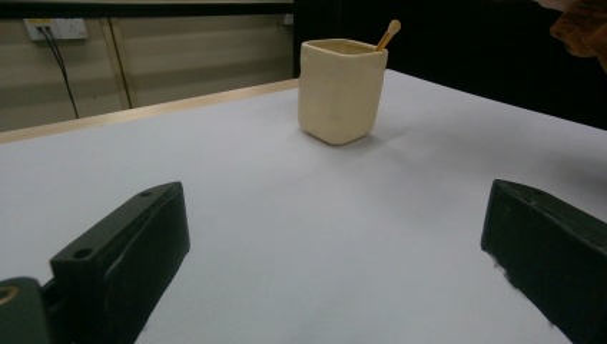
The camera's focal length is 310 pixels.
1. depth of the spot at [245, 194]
29.0 centimetres
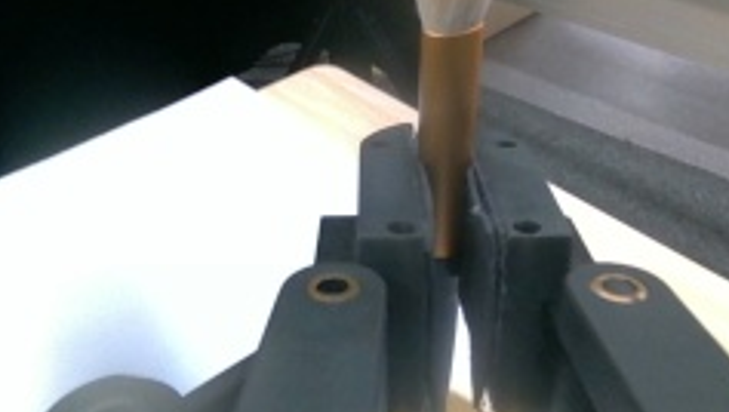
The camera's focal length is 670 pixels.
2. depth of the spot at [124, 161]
50.8 centimetres
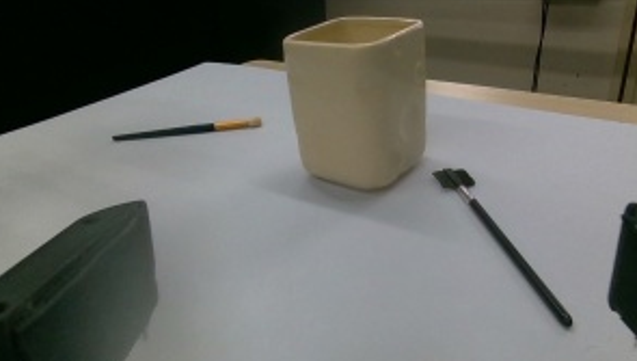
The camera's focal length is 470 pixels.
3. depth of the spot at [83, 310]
6.9 centimetres
